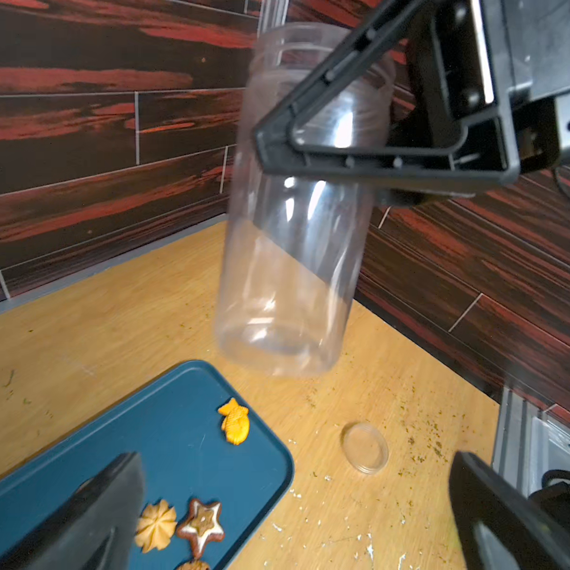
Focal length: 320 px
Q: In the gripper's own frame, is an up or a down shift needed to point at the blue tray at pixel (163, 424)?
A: Down.
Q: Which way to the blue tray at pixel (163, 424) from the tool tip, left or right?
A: Left.
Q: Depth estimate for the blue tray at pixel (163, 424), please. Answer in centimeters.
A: 41.7 cm.
